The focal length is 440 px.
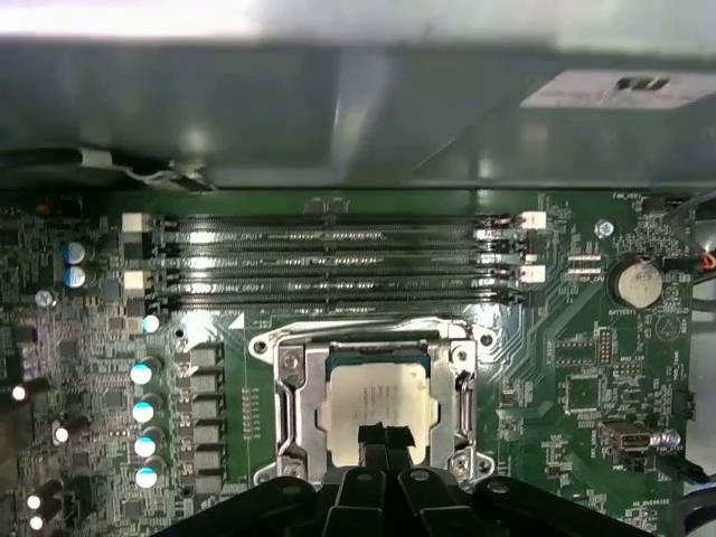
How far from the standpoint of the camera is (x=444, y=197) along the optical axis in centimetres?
18.3

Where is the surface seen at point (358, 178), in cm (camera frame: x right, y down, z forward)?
(0.0, -3.6, 16.5)

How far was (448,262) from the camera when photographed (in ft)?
0.60

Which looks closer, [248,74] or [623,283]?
[248,74]

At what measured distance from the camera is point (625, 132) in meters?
0.10

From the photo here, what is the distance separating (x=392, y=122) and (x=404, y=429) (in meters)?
0.11

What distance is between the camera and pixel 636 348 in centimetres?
19.7

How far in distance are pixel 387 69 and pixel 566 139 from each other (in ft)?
0.20

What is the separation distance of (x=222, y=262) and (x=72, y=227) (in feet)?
0.20

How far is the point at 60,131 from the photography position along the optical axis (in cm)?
10.9

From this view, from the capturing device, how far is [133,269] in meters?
0.16

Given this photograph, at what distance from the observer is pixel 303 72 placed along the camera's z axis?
0.07 metres

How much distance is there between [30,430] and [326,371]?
0.12 m

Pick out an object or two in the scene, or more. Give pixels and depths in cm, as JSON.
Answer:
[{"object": "cpu", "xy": [377, 404], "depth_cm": 18.0}]

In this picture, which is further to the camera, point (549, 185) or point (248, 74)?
point (549, 185)

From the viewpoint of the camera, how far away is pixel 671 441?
199 mm

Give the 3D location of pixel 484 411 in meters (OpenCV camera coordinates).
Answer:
(0.056, 0.060, 0.193)
